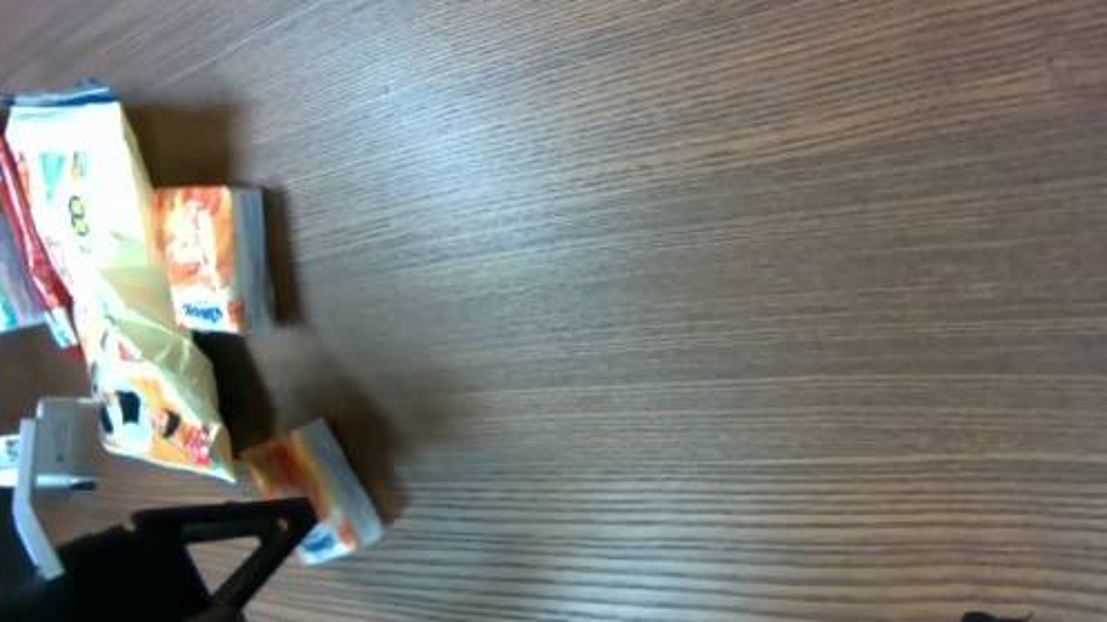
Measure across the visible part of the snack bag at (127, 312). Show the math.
True span: about 20.4 cm
Edge pixels: (55, 91), (177, 466)
Span in the image = sqrt((177 - 55)^2 + (466 - 91)^2) = 394 px
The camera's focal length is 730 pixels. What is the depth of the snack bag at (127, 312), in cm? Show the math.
Distance from the camera = focal length * true span / span in the image = 730 * 20.4 / 394 = 37.8 cm
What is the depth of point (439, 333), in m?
0.35
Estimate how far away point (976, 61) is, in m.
0.23
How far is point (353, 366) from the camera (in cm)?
38.0
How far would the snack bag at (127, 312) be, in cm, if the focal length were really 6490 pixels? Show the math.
Distance from the camera = focal length * true span / span in the image = 6490 * 20.4 / 394 = 336.0 cm
